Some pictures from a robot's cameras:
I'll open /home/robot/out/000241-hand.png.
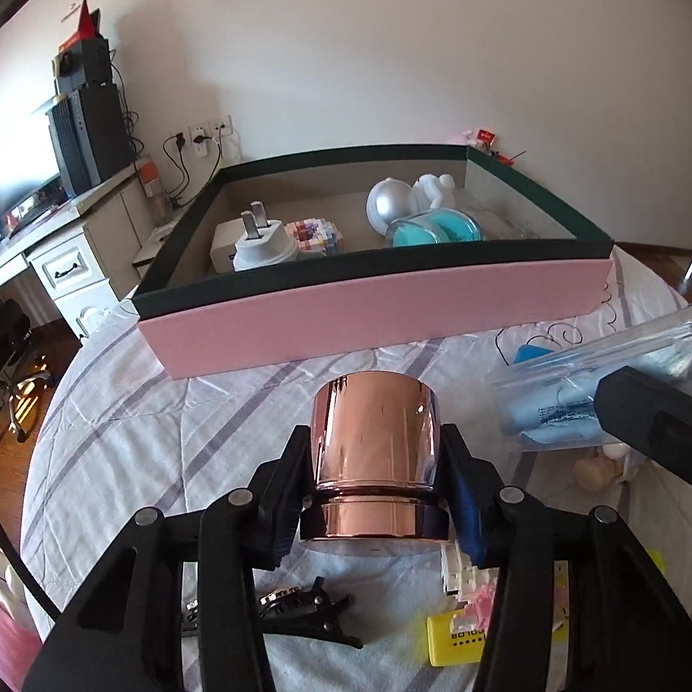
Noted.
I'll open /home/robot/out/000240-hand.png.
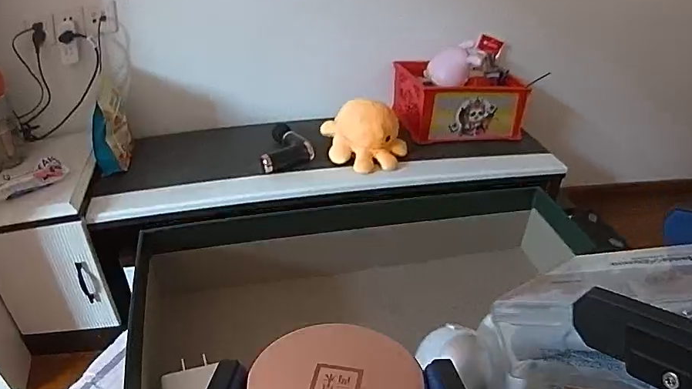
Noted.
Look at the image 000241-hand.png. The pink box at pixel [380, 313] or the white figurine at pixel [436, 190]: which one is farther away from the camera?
The white figurine is the farther one.
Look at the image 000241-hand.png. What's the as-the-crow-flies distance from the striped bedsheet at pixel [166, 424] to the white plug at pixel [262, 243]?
It's about 107 mm.
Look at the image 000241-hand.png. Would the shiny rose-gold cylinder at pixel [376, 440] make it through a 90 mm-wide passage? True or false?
True.
